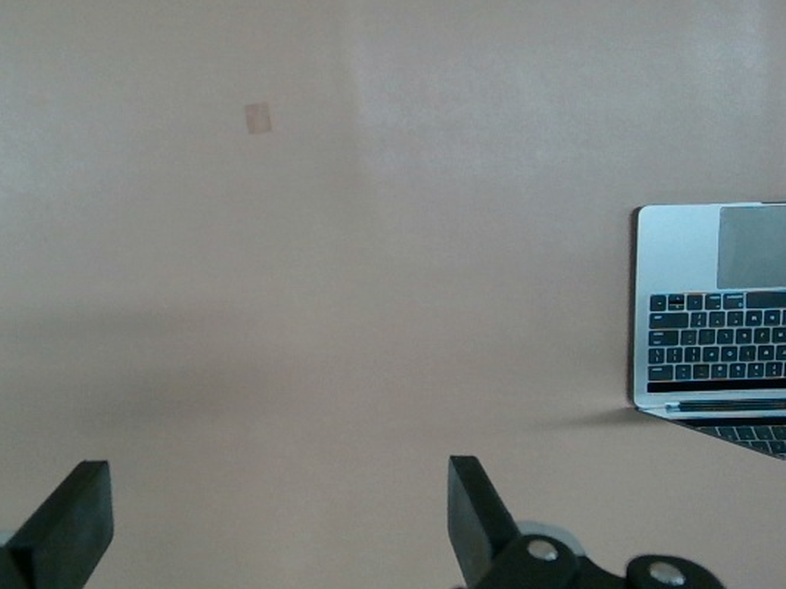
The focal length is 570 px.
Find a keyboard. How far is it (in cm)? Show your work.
Location: (713, 341)
Edge pixels: (715, 292), (717, 389)
Apparent span = √((717 - 715)² + (389 - 292)²) = 97 px
True span ≈ 10.4 cm
Depth = focal length · true span / apparent span = 570 · 10.4 / 97 = 61.1 cm
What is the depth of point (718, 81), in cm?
56.3
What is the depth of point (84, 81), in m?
0.563
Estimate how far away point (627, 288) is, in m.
0.588
